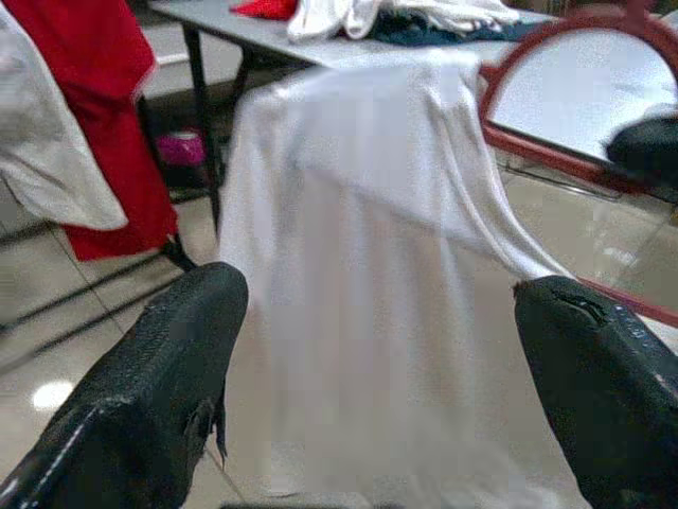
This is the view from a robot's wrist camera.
Operator: Please report the distance between the lens and the spot at [534, 366]. I need it in millimeters.
Robot: about 93 mm
Operator: So how far is the spot at [233, 332] from the spot at [168, 319]? I need it in millimeters.
Robot: about 23 mm
Operator: Distance of the spot at [563, 439] relative to the spot at [654, 348]? I need it in millimeters.
Robot: about 30 mm
Operator: Depth comparison between the spot at [168, 319] and the spot at [233, 332]: which is farther?
Robot: the spot at [233, 332]
Operator: what is distance of the spot at [68, 50] to the camera
I need it in millimeters.
Robot: about 750 mm
Operator: which is deeper the spot at [563, 439] or the spot at [30, 204]
Robot: the spot at [30, 204]
